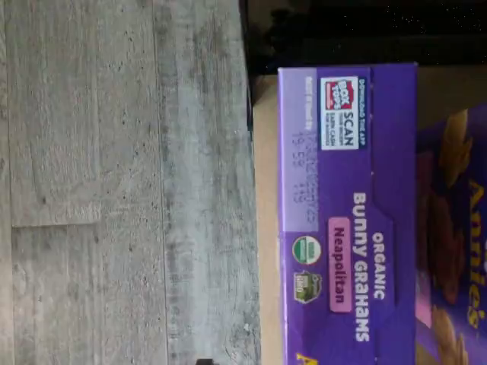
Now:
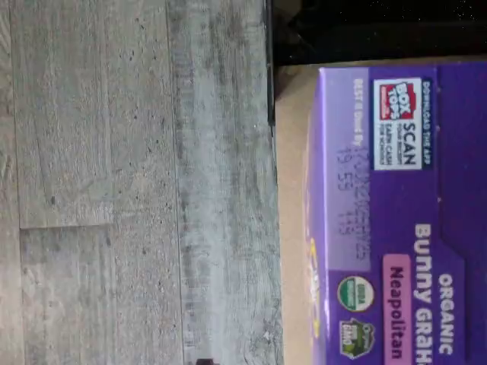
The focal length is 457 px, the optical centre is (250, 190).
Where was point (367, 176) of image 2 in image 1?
[316, 154]
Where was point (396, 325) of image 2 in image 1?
[339, 275]
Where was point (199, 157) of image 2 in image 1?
[183, 160]
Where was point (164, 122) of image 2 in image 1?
[151, 127]
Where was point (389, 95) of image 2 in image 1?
[333, 90]
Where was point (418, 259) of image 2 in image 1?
[356, 221]
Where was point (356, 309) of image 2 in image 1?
[307, 262]
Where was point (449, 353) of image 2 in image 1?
[382, 297]
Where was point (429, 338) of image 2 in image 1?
[365, 285]
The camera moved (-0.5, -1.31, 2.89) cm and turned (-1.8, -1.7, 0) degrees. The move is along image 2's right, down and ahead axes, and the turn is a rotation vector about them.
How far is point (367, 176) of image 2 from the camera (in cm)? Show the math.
In image 1: (316, 154)
Lens distortion: small
Without the rotation = (316, 154) rotated by (1.8, 1.7, 0) degrees = (330, 139)
Parallax in x = 330 - 367 = -37 px
Pixels from centre = 330 - 250 = 80 px
Depth = (focal length * move right - pixels from centre * move ahead) / parallax = (457 * (-0.5) - 80 * 2.89) / (-37) = (-228.5 - 231.2) / (-37) = -459.7 / (-37) = 12.4 cm
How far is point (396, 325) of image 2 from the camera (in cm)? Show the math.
In image 1: (339, 275)
Lens distortion: small
Without the rotation = (339, 275) rotated by (1.8, 1.7, 0) degrees = (353, 261)
Parallax in y = 261 - 325 = -64 px
Pixels from centre = 261 - 190 = 71 px
Depth = (focal length * move down - pixels from centre * move ahead) / parallax = (457 * (-1.31) - 71 * 2.89) / (-64) = (-598.67 - 205.19) / (-64) = -803.86 / (-64) = 12.6 cm
